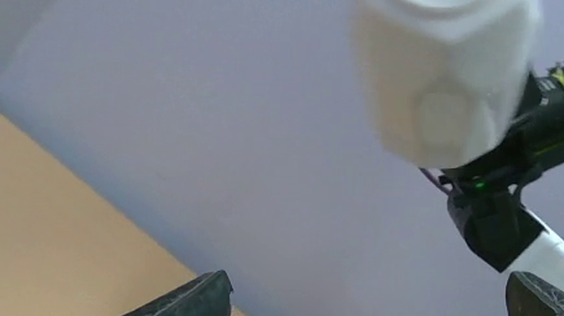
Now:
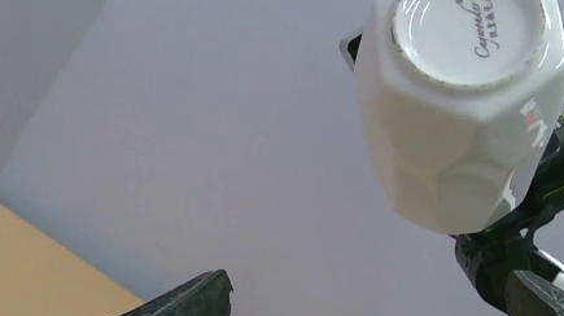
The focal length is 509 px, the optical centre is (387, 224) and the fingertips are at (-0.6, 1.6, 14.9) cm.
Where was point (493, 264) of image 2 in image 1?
[482, 217]
